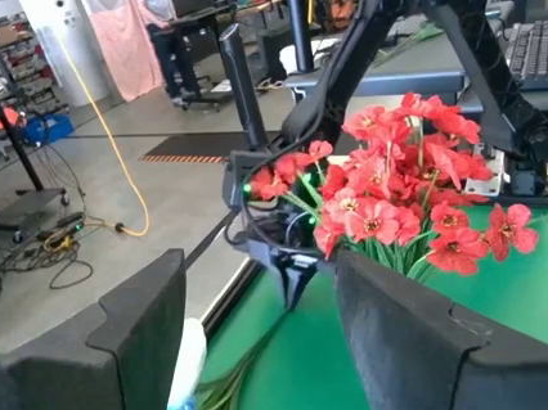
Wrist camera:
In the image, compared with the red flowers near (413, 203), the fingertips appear lower.
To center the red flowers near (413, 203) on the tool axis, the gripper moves 12.6 cm right and 5.4 cm down.
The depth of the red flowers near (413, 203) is 30.0 cm.
